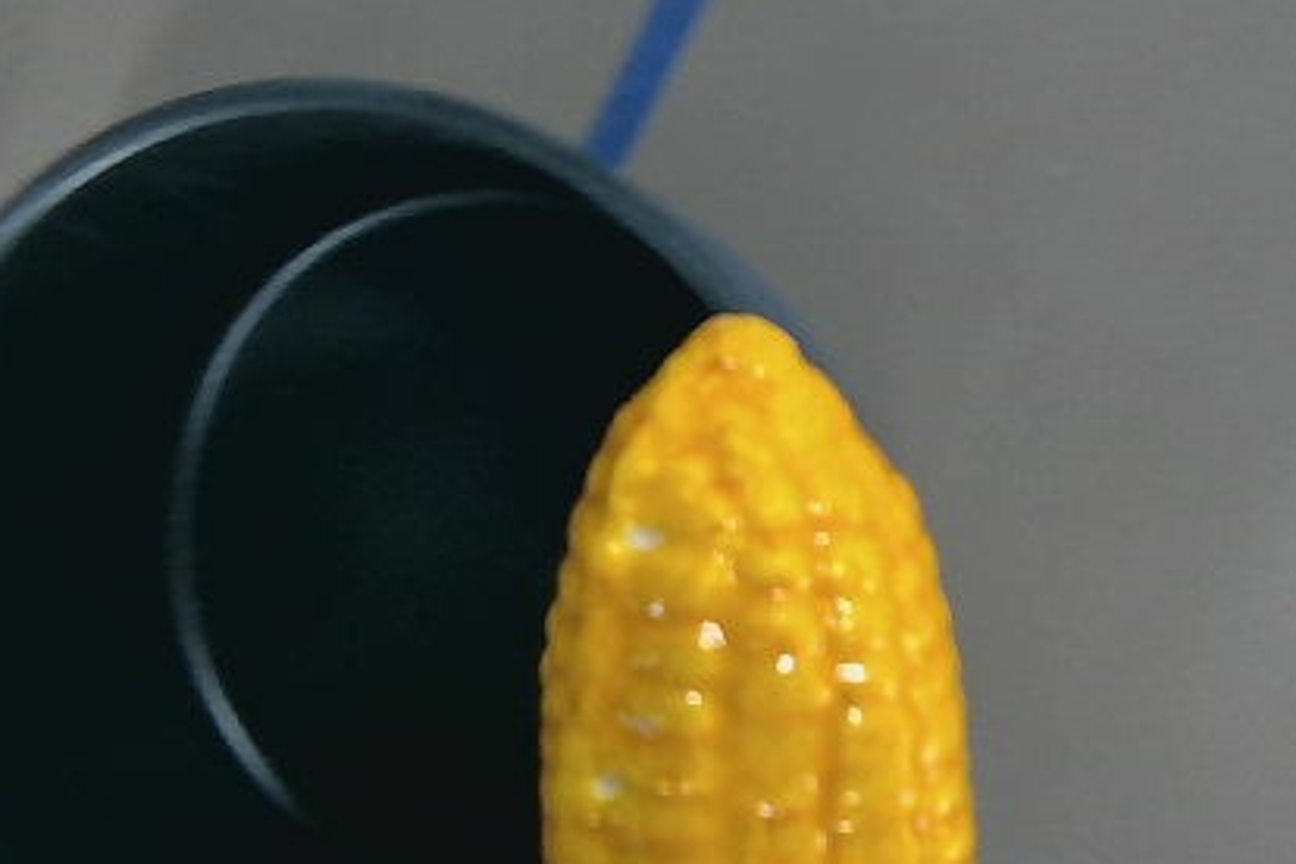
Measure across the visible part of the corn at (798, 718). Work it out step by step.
Real size ≈ 4.0 cm
Edges: (543, 718), (965, 718)
Size in the image = 965 - 543 = 422 px
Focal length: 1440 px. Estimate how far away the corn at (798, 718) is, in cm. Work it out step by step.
Distance = focal length * real size / size in the image = 1440 * 4.0 / 422 = 13.6 cm
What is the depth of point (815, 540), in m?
0.13
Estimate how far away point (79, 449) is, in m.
0.29
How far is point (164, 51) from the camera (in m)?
0.33
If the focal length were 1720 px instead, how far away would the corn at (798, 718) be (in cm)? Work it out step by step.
Distance = focal length * real size / size in the image = 1720 * 4.0 / 422 = 16.3 cm
